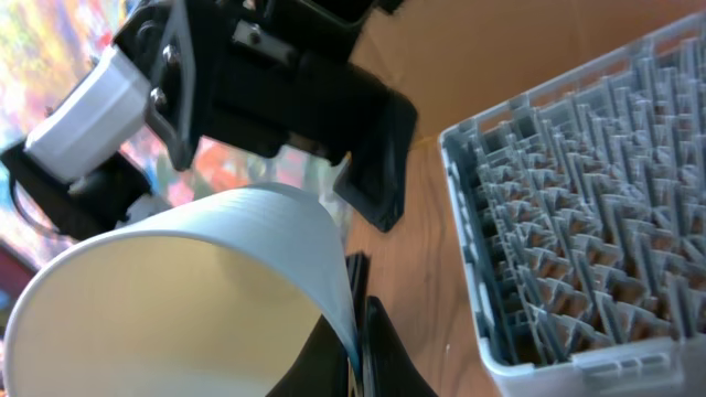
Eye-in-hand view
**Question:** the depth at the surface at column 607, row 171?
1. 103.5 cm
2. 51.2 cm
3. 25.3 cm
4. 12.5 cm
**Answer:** 2

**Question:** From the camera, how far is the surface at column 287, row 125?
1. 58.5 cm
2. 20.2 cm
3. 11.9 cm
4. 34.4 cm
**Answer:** 2

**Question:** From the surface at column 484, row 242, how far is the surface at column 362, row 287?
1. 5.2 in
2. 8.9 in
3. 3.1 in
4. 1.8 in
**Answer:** 2

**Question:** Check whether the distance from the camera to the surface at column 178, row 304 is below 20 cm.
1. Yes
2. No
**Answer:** 1

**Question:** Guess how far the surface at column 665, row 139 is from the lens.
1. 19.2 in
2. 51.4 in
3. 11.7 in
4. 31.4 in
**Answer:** 1

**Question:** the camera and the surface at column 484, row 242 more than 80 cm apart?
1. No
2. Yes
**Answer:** 1

